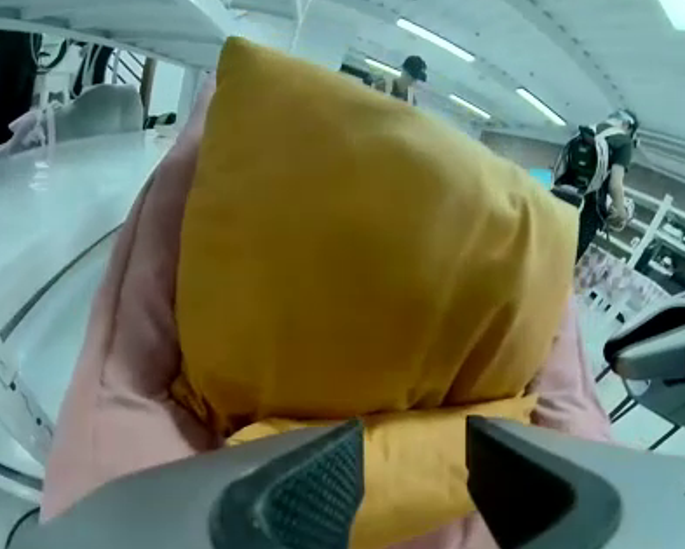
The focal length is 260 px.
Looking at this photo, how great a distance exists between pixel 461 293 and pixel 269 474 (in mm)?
218

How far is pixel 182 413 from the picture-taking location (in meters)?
0.21

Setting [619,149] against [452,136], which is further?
[619,149]

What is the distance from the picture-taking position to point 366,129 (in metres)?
0.19

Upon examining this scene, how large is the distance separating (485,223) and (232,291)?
0.731 feet

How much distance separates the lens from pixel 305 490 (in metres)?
0.06

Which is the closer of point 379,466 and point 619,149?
point 379,466

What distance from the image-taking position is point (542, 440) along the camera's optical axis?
0.179ft

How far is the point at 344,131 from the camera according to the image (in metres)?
0.19

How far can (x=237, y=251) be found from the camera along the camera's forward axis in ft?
0.64

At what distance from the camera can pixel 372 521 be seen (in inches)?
6.68

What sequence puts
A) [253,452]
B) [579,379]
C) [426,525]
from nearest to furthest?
[253,452] < [426,525] < [579,379]

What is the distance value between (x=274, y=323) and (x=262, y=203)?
0.09 meters

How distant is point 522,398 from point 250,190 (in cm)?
40.7

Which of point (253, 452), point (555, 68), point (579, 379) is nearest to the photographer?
point (253, 452)

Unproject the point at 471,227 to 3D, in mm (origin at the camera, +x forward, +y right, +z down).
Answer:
(215, 113, -44)

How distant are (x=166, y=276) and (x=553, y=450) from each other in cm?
28.2

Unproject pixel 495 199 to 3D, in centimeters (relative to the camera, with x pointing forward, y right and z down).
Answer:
(22.1, 14.5, -7.6)

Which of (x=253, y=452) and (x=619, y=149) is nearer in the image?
(x=253, y=452)

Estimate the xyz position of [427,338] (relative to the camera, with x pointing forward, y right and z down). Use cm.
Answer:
(23.1, 7.8, 6.1)

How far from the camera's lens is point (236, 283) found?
198 mm

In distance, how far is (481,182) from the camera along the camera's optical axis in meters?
0.21

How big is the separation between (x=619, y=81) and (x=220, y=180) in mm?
4353
